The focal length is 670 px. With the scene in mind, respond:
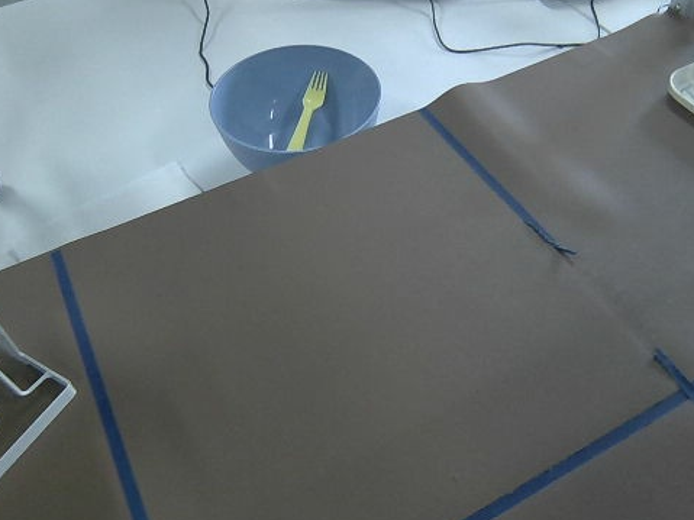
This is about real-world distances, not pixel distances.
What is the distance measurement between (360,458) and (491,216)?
0.27 metres

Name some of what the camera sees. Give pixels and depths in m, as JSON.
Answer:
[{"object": "blue bowl", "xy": [242, 129], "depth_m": 0.796}, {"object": "yellow fork", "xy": [310, 106], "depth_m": 0.830}]

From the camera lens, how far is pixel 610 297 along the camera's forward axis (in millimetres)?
562

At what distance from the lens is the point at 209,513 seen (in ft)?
1.53

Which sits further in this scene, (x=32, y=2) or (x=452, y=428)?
(x=32, y=2)

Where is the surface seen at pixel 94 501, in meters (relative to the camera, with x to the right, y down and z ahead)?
(-0.177, 0.170, 0.477)

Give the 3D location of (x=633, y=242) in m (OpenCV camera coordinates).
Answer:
(0.259, -0.016, 0.599)

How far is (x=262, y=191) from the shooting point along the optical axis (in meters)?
0.66

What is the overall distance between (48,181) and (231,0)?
0.43m

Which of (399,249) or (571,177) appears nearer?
(399,249)

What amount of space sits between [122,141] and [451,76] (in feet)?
1.46

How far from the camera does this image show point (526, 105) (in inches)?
28.56

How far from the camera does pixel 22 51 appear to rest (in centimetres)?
101.9

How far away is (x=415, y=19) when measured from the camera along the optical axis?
40.08 inches

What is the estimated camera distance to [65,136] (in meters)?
0.89

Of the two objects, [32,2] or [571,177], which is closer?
[571,177]

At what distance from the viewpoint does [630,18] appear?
3.249ft

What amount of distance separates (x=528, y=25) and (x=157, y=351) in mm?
740
